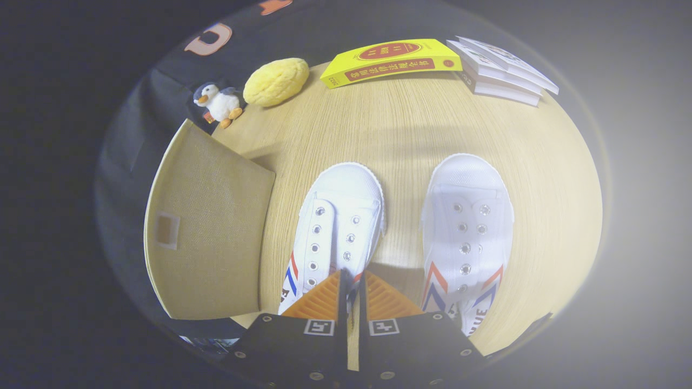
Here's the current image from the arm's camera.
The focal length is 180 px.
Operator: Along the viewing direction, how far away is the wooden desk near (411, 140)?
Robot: From the viewpoint of this photo, the wooden desk near (411, 140) is 0.197m away.
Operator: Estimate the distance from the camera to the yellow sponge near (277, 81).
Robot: The yellow sponge near (277, 81) lies at roughly 0.259m from the camera.
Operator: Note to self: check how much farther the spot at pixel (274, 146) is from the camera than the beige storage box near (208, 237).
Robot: Relative to the beige storage box near (208, 237), the spot at pixel (274, 146) is further back by 0.137m.
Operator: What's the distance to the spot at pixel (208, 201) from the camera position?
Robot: The picture puts the spot at pixel (208, 201) at a depth of 0.146m.
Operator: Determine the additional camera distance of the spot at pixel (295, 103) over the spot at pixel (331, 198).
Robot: The front-to-back separation from the spot at pixel (331, 198) back to the spot at pixel (295, 103) is 0.166m.
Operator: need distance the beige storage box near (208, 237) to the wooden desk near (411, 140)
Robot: The vector from the beige storage box near (208, 237) to the wooden desk near (411, 140) has a length of 0.270m.
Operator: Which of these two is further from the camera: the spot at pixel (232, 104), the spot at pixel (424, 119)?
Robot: Of the spot at pixel (232, 104) and the spot at pixel (424, 119), the one farther from the camera is the spot at pixel (232, 104).
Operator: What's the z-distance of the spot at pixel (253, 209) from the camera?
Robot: Looking through the camera, the spot at pixel (253, 209) is about 0.211m away.
